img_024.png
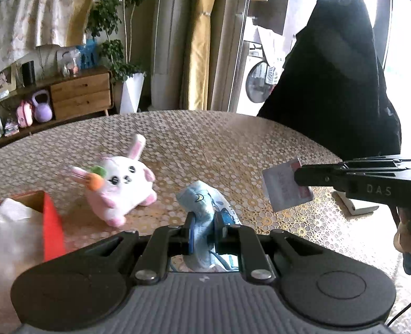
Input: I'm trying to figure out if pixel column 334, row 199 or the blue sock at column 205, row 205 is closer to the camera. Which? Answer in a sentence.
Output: Looking at pixel column 334, row 199 and the blue sock at column 205, row 205, the camera sits closer to the blue sock at column 205, row 205.
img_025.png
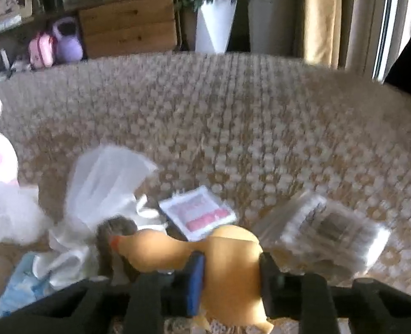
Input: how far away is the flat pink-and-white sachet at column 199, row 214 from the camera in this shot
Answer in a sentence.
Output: The depth of the flat pink-and-white sachet at column 199, row 214 is 0.257 meters.
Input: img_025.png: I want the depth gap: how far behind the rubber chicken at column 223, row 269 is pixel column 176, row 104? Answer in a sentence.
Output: Pixel column 176, row 104 is more remote from the camera than the rubber chicken at column 223, row 269 by 0.305 meters.
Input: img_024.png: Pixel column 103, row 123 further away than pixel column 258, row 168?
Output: yes
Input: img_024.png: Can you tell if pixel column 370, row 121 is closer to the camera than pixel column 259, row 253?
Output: no
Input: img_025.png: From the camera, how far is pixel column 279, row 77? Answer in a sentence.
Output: The distance from the camera to pixel column 279, row 77 is 0.472 meters.
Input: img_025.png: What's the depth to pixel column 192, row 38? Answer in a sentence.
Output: The distance from the camera to pixel column 192, row 38 is 1.628 meters.
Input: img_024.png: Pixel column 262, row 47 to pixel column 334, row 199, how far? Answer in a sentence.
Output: The Euclidean distance from pixel column 262, row 47 to pixel column 334, row 199 measures 1.718 meters.
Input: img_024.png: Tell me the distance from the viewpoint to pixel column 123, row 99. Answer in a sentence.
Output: The camera sees pixel column 123, row 99 at a depth of 1.536 meters.
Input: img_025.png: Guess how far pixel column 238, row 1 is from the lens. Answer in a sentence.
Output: The z-distance from the camera to pixel column 238, row 1 is 1.610 meters.
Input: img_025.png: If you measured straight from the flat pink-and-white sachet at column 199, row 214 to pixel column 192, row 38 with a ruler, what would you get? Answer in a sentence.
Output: In the real scene, the flat pink-and-white sachet at column 199, row 214 and pixel column 192, row 38 are separated by 1.562 meters, point to point.
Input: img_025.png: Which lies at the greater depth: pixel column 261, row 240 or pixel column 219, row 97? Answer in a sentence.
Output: Of pixel column 261, row 240 and pixel column 219, row 97, the more remote from the camera is pixel column 219, row 97.
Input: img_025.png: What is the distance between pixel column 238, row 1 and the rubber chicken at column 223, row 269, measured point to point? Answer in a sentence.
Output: The Euclidean distance from pixel column 238, row 1 to the rubber chicken at column 223, row 269 measures 1.792 meters.
